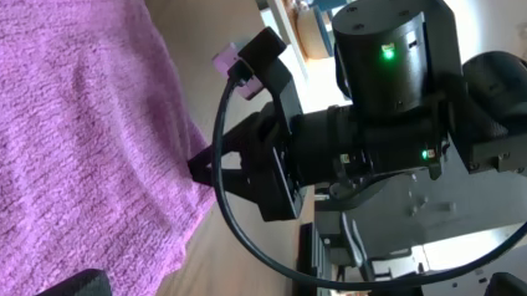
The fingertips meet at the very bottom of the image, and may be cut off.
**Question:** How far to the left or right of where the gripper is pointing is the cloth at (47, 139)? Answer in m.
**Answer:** Left: 0.127m.

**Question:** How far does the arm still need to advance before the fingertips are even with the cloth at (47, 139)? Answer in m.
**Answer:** 0.118m.

